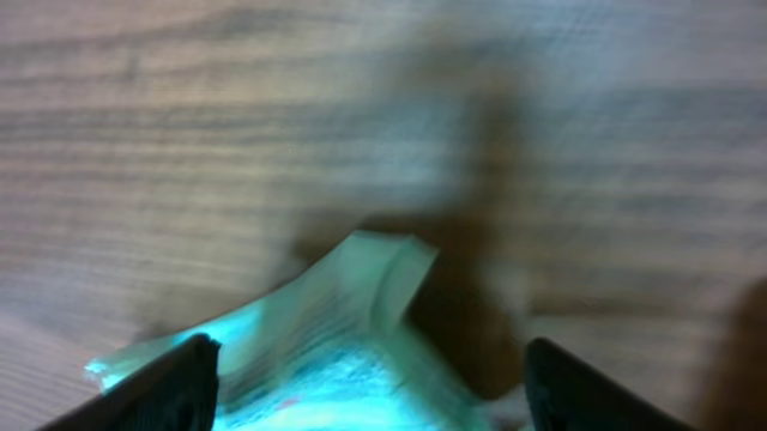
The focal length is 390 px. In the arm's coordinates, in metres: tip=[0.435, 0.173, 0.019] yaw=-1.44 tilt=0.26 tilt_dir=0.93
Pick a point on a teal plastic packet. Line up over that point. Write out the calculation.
Teal plastic packet: pixel (328, 366)
Going straight down, the gripper lands at: (379, 355)
Offset right in the image ≈ -0.013 m
Offset up in the image ≈ -0.004 m
Image right, in the arm's axes = (cos(yaw), sin(yaw)) = (cos(-1.44), sin(-1.44)) = (0.130, -0.991)
Image up, in the arm's axes = (-sin(yaw), cos(yaw)) = (0.991, 0.130)
Move = offset right × image right + offset up × image up = -0.013 × (0.130, -0.991) + (-0.004) × (0.991, 0.130) = (-0.006, 0.012) m
Goal = tip + move = (0.435, 0.173) + (-0.006, 0.012) = (0.429, 0.185) m
Length of the move = √((-0.006)² + 0.012²) = 0.013 m
Lined up before moving (within 0.02 m)? 0.013 < 0.02, so yes
